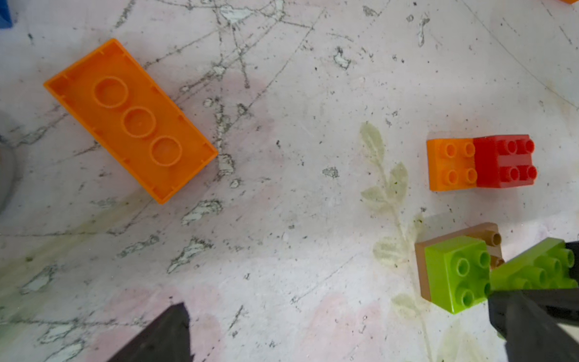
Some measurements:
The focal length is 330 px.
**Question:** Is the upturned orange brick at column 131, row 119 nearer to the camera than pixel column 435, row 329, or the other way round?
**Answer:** Of pixel column 435, row 329 and the upturned orange brick at column 131, row 119, the camera is closer to the upturned orange brick at column 131, row 119.

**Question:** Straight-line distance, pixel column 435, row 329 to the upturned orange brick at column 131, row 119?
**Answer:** The upturned orange brick at column 131, row 119 lies at a distance from pixel column 435, row 329 of about 8.0in.

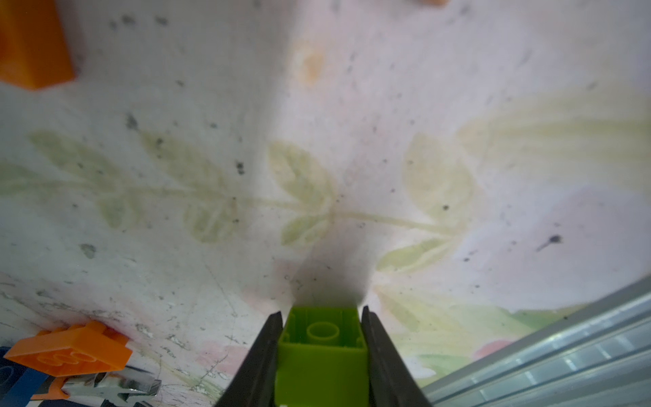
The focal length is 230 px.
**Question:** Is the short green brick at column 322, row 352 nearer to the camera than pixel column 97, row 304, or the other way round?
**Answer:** Of pixel column 97, row 304 and the short green brick at column 322, row 352, the camera is closer to the short green brick at column 322, row 352.

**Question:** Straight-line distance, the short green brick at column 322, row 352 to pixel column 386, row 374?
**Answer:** Pixel column 386, row 374 lies at a distance from the short green brick at column 322, row 352 of about 0.9in.

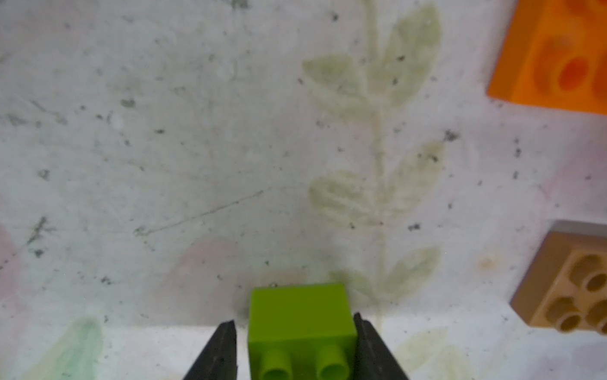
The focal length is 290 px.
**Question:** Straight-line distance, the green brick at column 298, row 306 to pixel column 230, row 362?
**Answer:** Pixel column 230, row 362 lies at a distance from the green brick at column 298, row 306 of about 1.0in.

